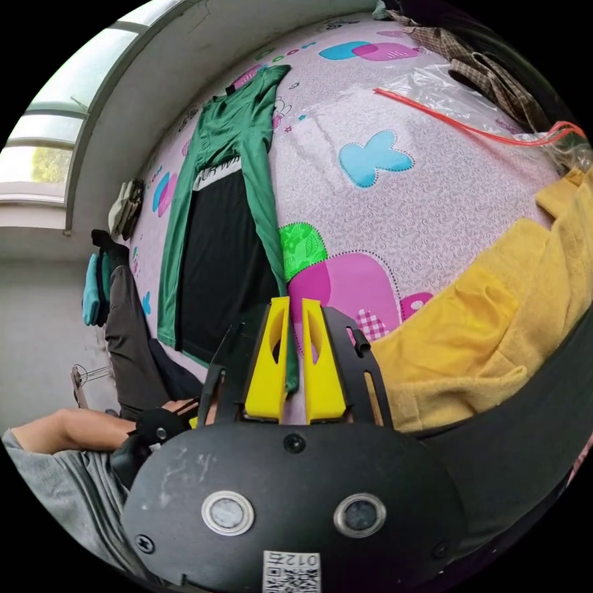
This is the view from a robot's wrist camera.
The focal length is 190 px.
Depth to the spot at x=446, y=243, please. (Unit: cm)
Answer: about 14.3 centimetres
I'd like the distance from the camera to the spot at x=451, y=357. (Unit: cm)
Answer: about 10.3 centimetres
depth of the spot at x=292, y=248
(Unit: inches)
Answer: about 8.5 inches
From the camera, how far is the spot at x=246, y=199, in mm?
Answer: about 250 millimetres
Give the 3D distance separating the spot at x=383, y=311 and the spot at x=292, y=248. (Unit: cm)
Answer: about 12.3 centimetres
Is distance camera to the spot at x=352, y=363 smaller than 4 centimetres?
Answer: no
